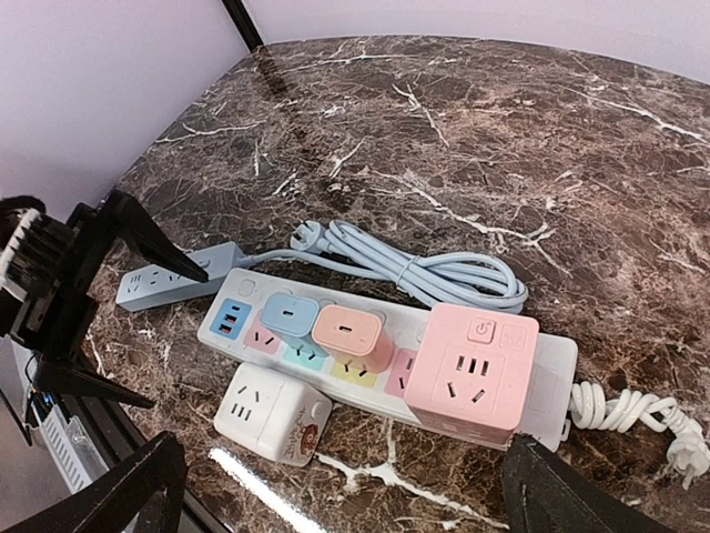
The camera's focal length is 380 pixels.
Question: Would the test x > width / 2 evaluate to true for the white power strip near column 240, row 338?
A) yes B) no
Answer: B

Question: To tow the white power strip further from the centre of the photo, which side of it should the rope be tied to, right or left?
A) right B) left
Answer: B

